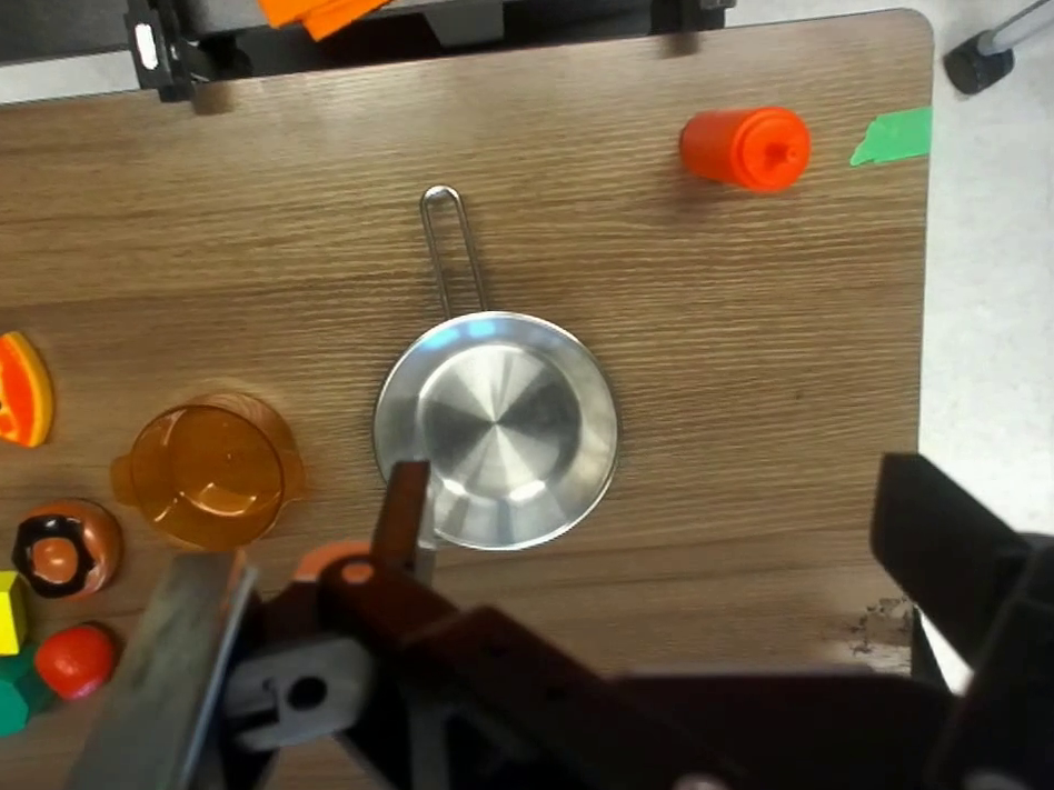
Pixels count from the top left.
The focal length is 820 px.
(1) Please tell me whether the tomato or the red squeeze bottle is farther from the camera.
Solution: tomato
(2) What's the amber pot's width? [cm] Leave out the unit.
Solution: 8.8
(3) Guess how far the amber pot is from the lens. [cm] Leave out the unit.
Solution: 47.1
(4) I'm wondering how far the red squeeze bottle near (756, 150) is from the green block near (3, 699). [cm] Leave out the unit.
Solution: 50.8
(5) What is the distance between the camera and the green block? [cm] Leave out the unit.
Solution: 47.9
